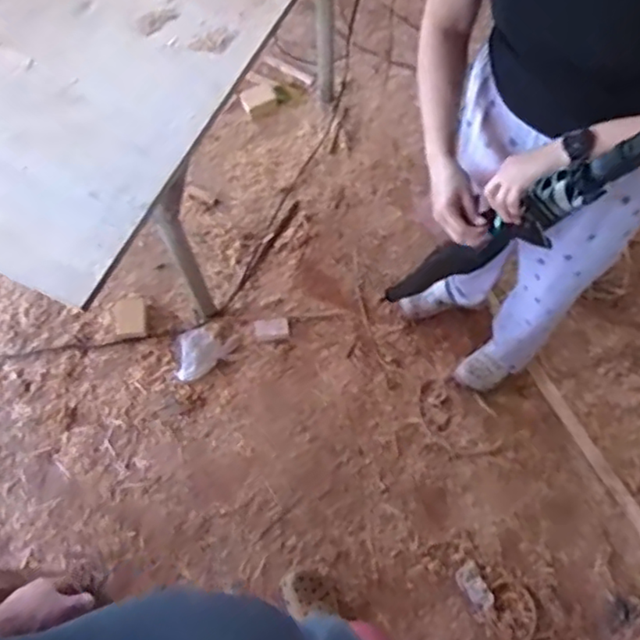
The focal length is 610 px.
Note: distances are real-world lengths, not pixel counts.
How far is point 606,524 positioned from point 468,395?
44.5 cm

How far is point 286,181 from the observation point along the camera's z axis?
6.178ft

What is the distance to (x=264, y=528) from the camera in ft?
4.922

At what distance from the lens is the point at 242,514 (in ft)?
4.953

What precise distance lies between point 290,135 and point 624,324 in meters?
1.141

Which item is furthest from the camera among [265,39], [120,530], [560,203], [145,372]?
[145,372]

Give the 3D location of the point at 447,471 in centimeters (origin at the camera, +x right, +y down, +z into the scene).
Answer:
(32.4, 38.3, 156.0)

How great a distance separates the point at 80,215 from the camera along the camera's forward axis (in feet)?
2.787

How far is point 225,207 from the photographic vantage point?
1856mm

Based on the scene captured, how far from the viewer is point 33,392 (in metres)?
1.623

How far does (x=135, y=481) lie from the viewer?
1.542 m

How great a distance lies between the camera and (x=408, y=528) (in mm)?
1507

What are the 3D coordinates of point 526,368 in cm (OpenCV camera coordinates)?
(55.2, 12.8, 164.2)

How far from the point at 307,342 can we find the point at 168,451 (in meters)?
0.463

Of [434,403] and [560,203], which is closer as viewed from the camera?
[560,203]

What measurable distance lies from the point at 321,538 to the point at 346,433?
0.262 meters

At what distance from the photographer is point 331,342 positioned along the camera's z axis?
169.5 cm

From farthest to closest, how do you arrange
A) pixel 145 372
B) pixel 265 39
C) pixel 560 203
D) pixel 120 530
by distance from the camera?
pixel 145 372
pixel 120 530
pixel 265 39
pixel 560 203

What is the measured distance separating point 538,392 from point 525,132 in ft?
2.942

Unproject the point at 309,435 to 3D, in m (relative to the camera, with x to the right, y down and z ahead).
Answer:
(-0.027, 0.296, 1.571)

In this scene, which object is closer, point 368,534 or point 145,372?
point 368,534

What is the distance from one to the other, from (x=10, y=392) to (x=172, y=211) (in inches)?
30.45
